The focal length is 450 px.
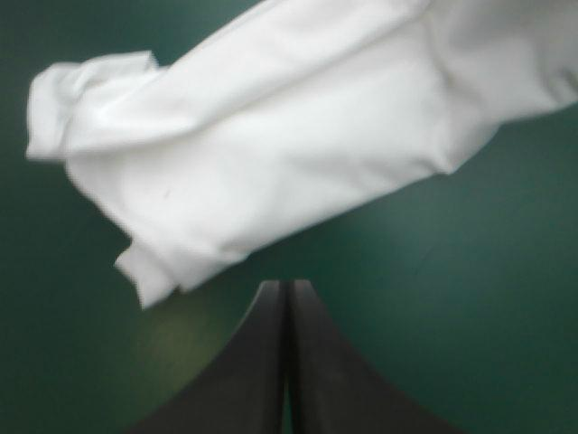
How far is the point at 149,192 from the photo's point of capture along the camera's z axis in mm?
291

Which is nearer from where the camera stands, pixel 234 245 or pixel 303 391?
pixel 303 391

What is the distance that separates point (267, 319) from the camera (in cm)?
9.4

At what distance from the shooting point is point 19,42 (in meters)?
0.304

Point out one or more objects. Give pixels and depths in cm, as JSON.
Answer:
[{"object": "T-shirt", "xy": [272, 154], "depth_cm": 27.7}]

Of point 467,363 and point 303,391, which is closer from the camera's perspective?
point 303,391

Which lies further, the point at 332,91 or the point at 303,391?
the point at 332,91

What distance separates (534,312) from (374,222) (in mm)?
105

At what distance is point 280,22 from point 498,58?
0.133 metres

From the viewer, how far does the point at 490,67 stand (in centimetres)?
26.7

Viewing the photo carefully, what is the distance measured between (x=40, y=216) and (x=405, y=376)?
259 millimetres

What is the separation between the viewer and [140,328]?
0.295 meters

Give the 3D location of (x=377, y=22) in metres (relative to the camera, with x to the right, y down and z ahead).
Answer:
(0.056, -0.105, 0.274)

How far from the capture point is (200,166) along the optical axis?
11.24 inches

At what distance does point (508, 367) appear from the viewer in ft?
0.877

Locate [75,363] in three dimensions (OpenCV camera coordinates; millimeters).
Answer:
(-141, 114, 304)

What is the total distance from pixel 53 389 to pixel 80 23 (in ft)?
0.810

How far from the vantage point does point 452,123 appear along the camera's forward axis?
0.881 ft
